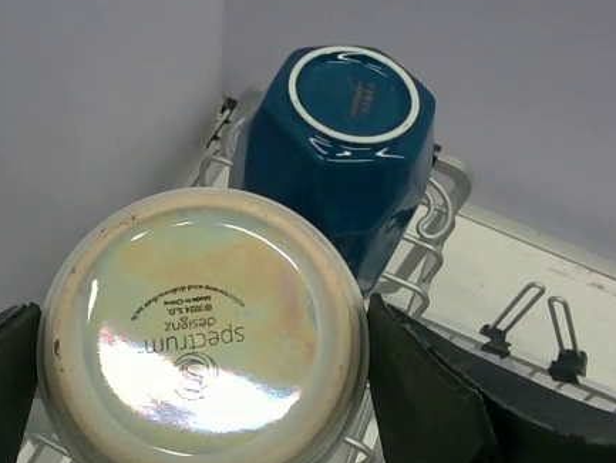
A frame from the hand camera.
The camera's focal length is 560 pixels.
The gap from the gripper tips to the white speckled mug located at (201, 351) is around 1.3 cm.
